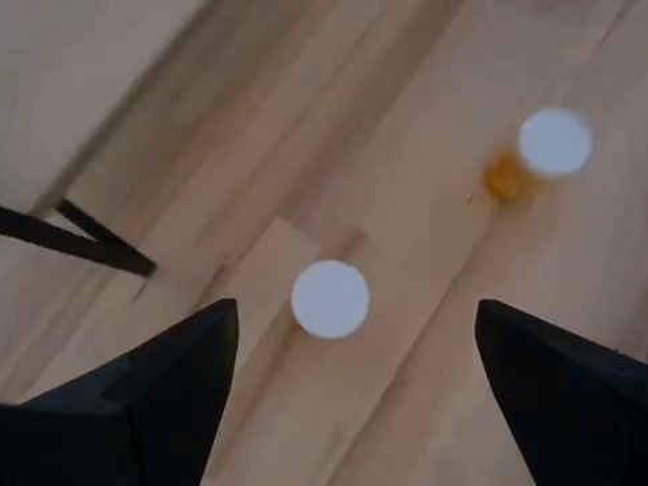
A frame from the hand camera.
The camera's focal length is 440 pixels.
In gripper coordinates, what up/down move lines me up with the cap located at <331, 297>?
5.8 centimetres down
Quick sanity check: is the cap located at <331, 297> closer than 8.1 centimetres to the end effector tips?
No
